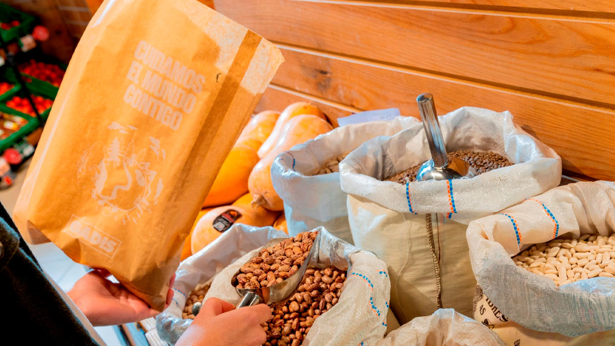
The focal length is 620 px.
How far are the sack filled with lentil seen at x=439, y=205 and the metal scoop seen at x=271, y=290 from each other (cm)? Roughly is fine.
27 cm

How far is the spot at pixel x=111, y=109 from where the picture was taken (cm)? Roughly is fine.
81 cm

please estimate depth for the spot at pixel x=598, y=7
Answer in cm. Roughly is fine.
86 cm

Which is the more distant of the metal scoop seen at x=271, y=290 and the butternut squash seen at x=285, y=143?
the butternut squash

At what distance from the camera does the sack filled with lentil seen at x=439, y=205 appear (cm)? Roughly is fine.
87 cm

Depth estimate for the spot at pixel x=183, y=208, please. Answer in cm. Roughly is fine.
85 cm

